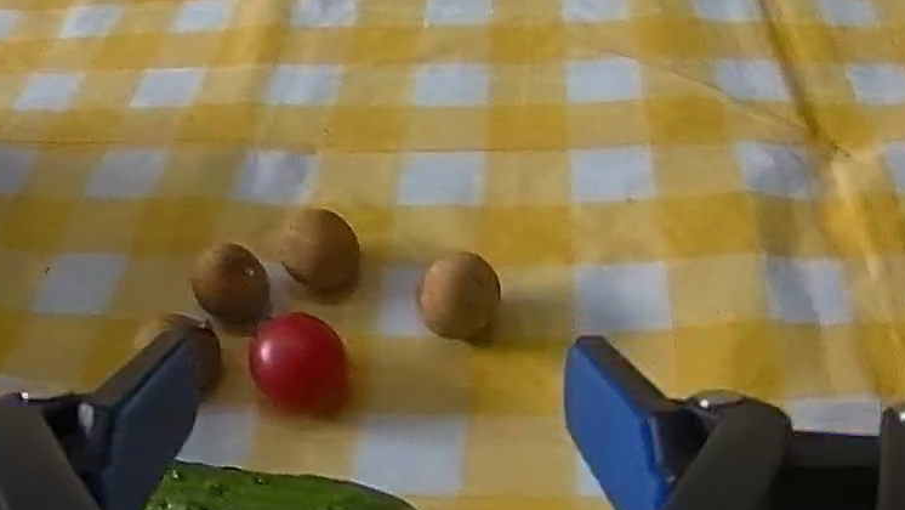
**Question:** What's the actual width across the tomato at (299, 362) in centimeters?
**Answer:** 2.9

